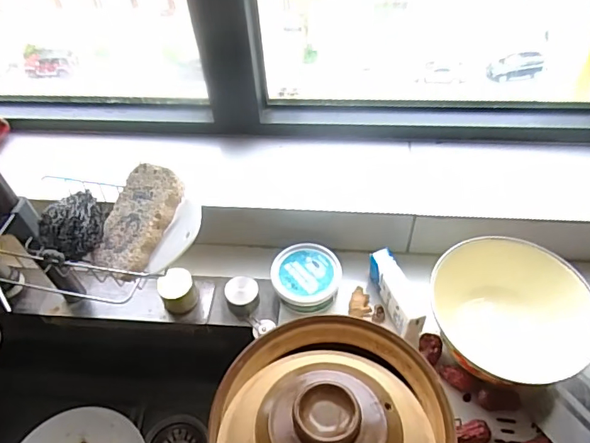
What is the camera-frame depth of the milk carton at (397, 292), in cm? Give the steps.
Edge pixels: (369, 256), (418, 345)
Real span parallel to the image plane ≈ 12.7 cm
Span in pixels = √((418 - 369)² + (345 - 256)²) = 102 px
Focal length ≈ 490 px
Depth = focal length · real span / span in pixels = 490 · 12.7 / 102 = 61.0 cm
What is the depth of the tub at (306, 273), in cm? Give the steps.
Edge pixels: (270, 277), (342, 277)
Real span parallel to the image plane ≈ 9.5 cm
Span in pixels = 342 - 270 = 72 px
Depth = focal length · real span / span in pixels = 490 · 9.5 / 72 = 64.7 cm
